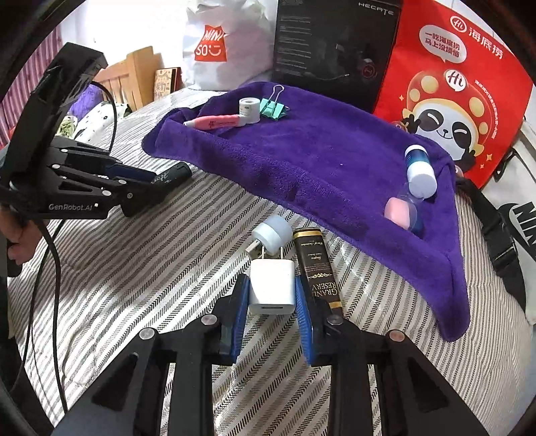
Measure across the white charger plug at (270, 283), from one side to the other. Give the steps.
Physical size ≈ 2.4 cm
Edge pixels: (250, 283), (294, 283)
Size in pixels = 294 − 250 = 44 px
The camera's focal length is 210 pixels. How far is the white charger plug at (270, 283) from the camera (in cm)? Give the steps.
Distance from the camera = focal length × physical size ÷ size in pixels = 210 × 2.4 ÷ 44 = 11.5 cm
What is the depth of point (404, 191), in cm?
19.8
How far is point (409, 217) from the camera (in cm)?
15.1
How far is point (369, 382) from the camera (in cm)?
4.3
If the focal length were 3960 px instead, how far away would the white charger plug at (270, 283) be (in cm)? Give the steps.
Distance from the camera = focal length × physical size ÷ size in pixels = 3960 × 2.4 ÷ 44 = 216.0 cm
